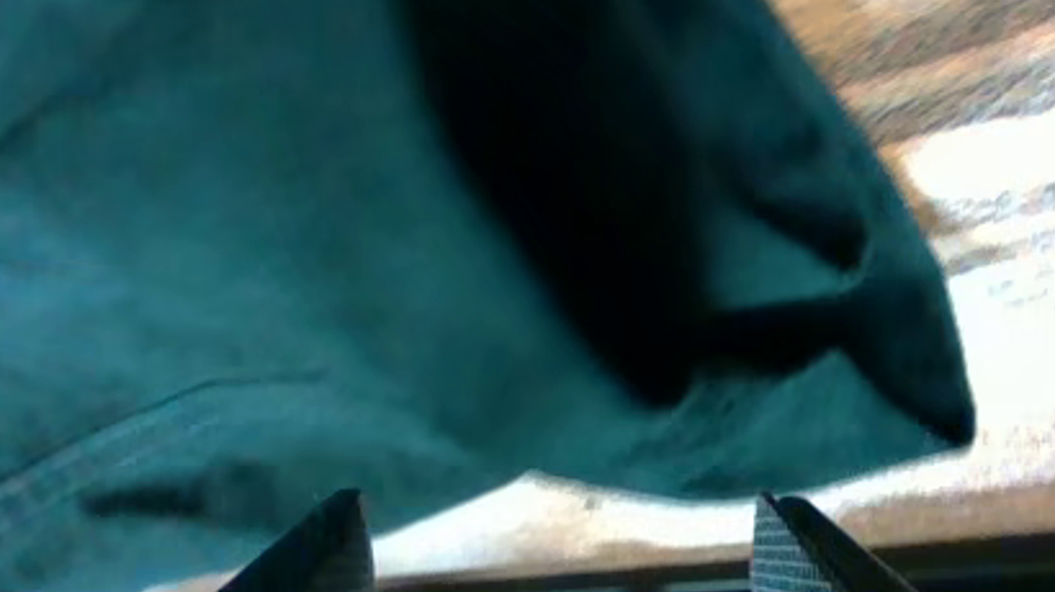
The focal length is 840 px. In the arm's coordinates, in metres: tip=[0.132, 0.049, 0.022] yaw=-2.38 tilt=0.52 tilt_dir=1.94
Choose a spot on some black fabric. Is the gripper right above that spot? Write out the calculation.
Black fabric: pixel (322, 168)
Spot straight below the gripper: (627, 321)
Offset right in the picture ≈ -0.041 m
Offset up in the picture ≈ 0.017 m
Picture right, in the arm's axes = (cos(yaw), sin(yaw)) = (cos(-2.38), sin(-2.38)) = (-0.724, -0.690)
Picture up, in the arm's axes = (-sin(yaw), cos(yaw)) = (0.690, -0.724)
Move = offset right × picture right + offset up × picture up = -0.041 × (-0.724, -0.690) + 0.017 × (0.690, -0.724) = (0.041, 0.016) m
New position = tip + move = (0.132, 0.049) + (0.041, 0.016) = (0.173, 0.065) m
Length of the move = √(0.041² + 0.016²) = 0.044 m
Lined up (within 0.02 m)? 0.044 ≥ 0.02, so no
